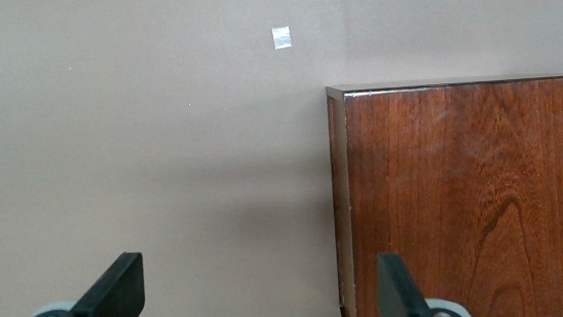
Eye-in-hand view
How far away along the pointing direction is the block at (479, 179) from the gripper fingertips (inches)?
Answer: Approximately 8.5 inches.
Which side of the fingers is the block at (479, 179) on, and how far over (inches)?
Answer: Roughly 7.7 inches right.
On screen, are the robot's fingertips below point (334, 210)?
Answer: Yes.
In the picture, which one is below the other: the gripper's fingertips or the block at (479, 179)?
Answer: The gripper's fingertips appear below the block at (479, 179) in the picture.
